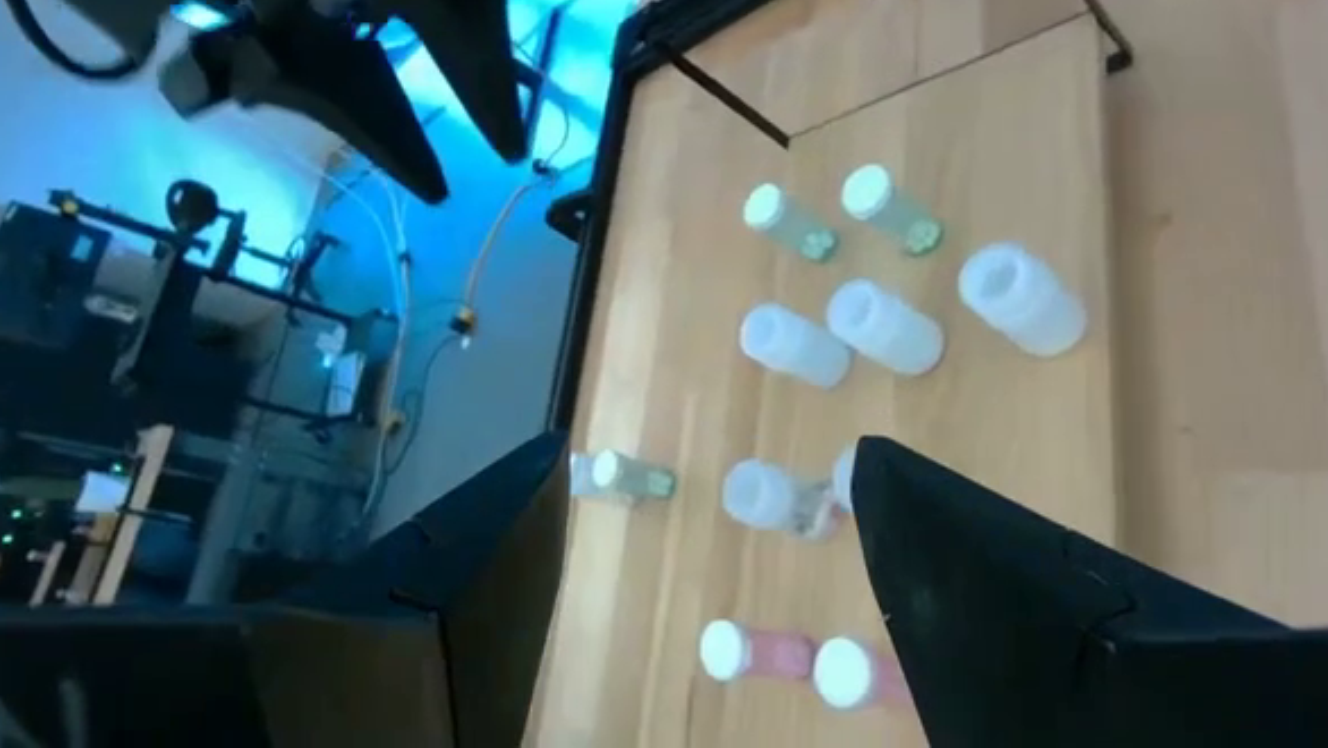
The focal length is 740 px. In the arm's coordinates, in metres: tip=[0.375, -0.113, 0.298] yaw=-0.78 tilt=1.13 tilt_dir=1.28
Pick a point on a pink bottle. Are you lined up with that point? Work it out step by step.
Pink bottle: at (744, 653)
Going straight down, the gripper lands at: (1210, 687)
Offset right in the image ≈ -0.158 m
Offset up in the image ≈ 0.021 m
Image right, in the arm's axes = (cos(yaw), sin(yaw)) = (cos(-0.78), sin(-0.78)) = (0.711, -0.703)
Image up, in the arm's axes = (-sin(yaw), cos(yaw)) = (0.703, 0.711)
Move = offset right × image right + offset up × image up = -0.158 × (0.711, -0.703) + 0.021 × (0.703, 0.711) = (-0.098, 0.126) m
Target = tip + move = (0.375, -0.113) + (-0.098, 0.126) = (0.277, 0.013) m
Distance to move = √((-0.098)² + 0.126²) = 0.160 m
Lined up (within 0.02 m)? 0.160 ≥ 0.02, so no
